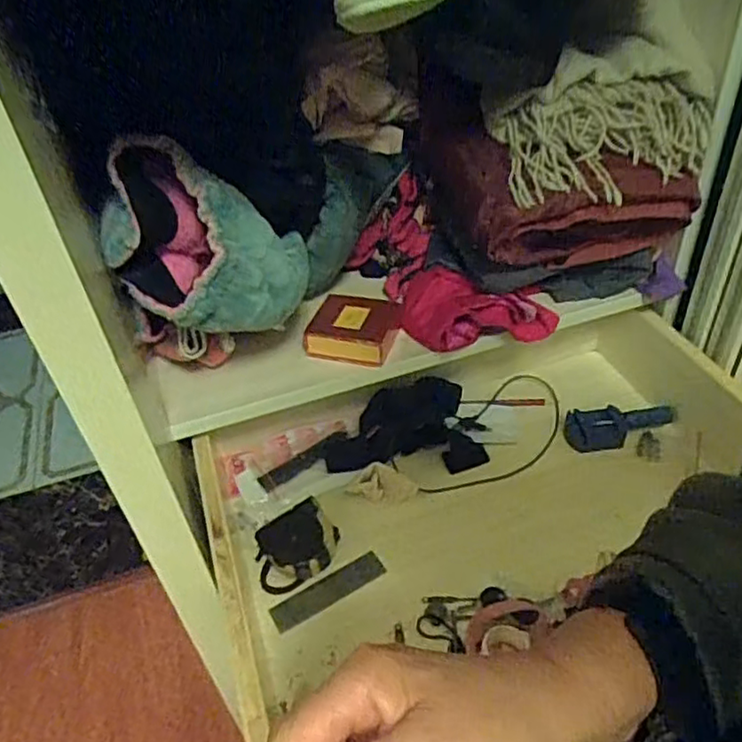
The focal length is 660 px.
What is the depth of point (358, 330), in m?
0.649
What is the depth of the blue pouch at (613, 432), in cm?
71.4
